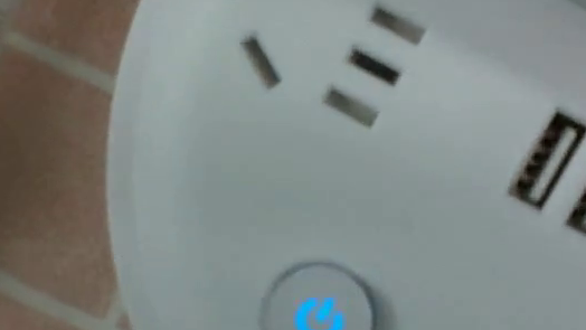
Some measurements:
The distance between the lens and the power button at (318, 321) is 14.8 cm.
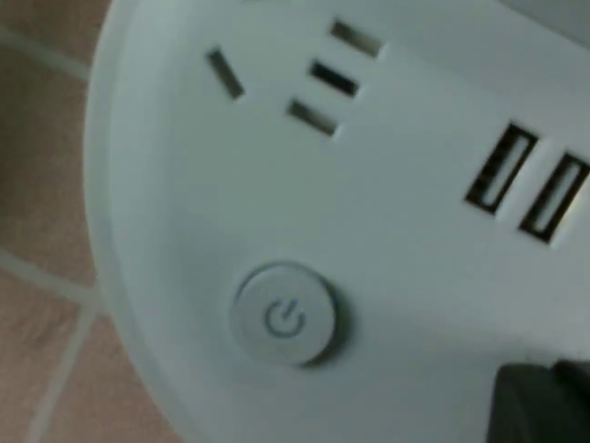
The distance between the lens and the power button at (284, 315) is 12.8 cm.
